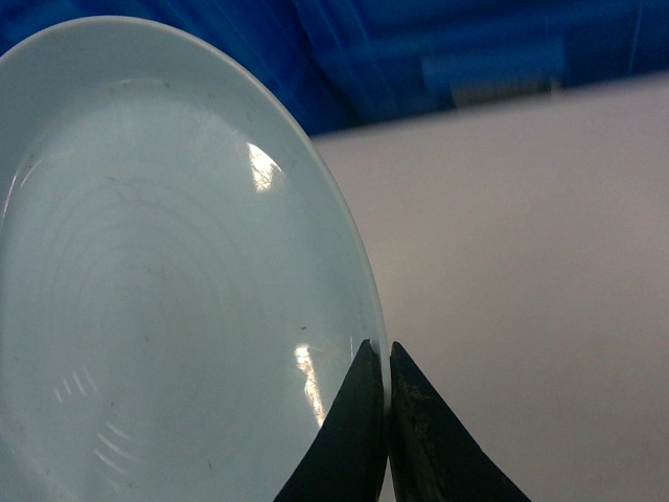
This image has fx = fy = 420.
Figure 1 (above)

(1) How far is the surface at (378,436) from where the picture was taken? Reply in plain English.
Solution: Approximately 74 millimetres.
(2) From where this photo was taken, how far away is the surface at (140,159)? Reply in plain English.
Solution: Depth: 128 millimetres.
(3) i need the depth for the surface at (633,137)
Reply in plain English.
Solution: About 242 millimetres.
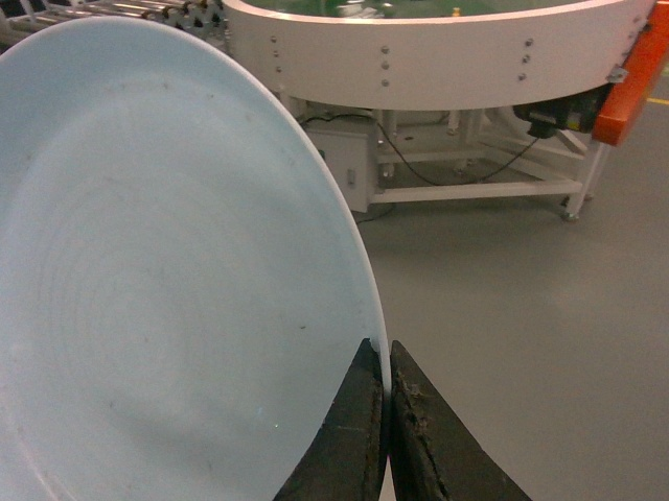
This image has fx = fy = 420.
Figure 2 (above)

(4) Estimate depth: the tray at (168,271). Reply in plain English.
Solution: Roughly 129 millimetres.
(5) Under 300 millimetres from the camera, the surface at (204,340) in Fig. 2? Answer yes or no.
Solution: Yes
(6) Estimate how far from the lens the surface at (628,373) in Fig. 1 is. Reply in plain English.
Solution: The camera is 204 millimetres from the surface at (628,373) in Fig. 1.
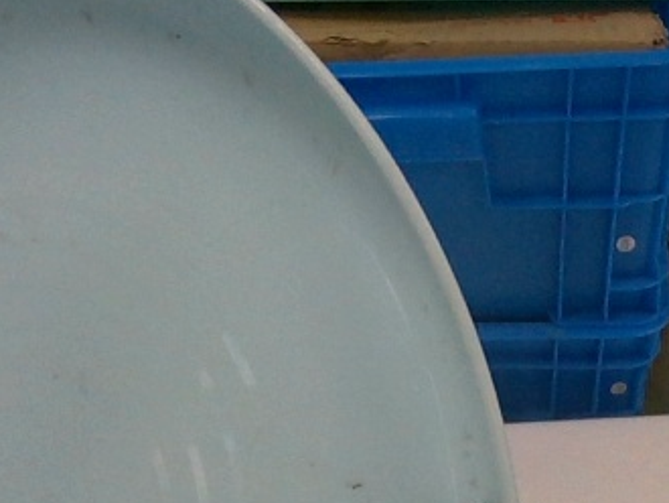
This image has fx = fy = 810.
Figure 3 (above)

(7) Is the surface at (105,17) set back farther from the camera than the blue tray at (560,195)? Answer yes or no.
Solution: No
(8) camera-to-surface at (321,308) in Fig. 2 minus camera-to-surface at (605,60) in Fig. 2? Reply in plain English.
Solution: Roughly -1128 millimetres.
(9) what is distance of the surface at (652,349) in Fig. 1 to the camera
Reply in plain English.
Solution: The camera is 203 millimetres from the surface at (652,349) in Fig. 1.
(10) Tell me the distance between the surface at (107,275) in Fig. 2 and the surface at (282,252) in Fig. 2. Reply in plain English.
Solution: That's roughly 69 millimetres.
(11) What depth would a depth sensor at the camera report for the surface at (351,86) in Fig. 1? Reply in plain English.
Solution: The camera is 428 millimetres from the surface at (351,86) in Fig. 1.
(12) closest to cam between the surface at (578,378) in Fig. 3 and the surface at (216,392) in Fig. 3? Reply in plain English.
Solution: The surface at (216,392) in Fig. 3 is the nearer one.
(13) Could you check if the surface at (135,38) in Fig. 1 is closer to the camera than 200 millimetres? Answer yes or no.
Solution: Yes
